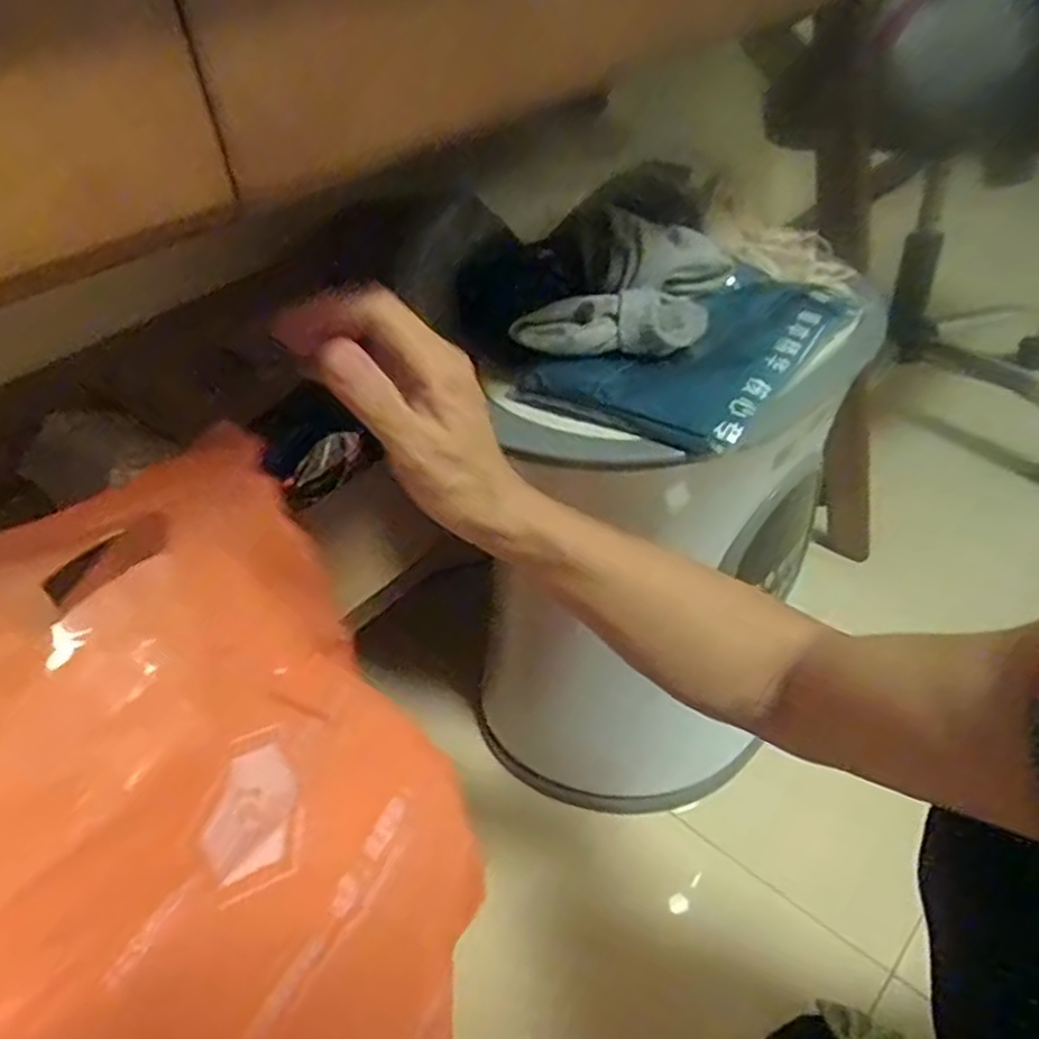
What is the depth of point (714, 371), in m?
0.56
